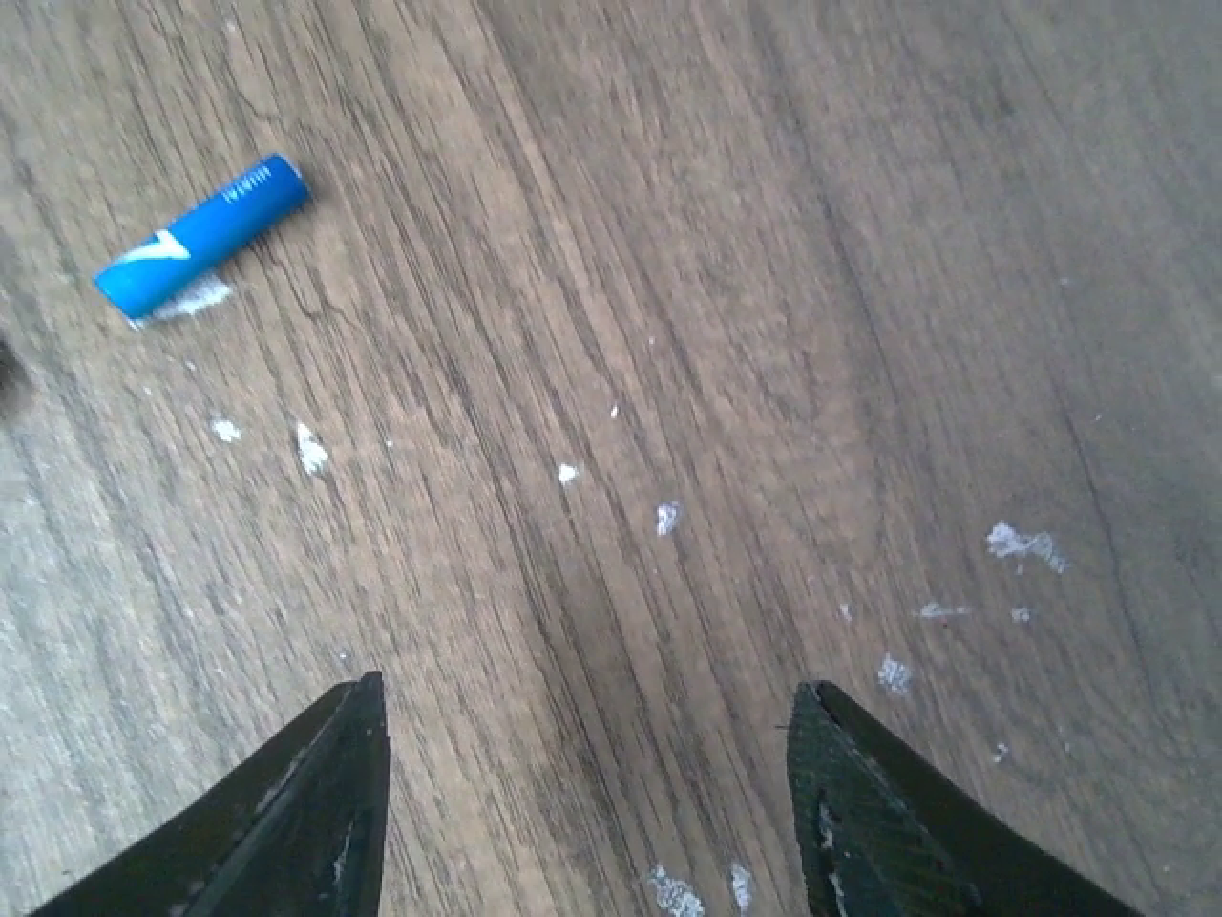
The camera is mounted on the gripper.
The z-distance from the camera to the blue battery at (142,277) is 140 millimetres.
The overall length of the blue battery at (142,277) works out to 43 millimetres.
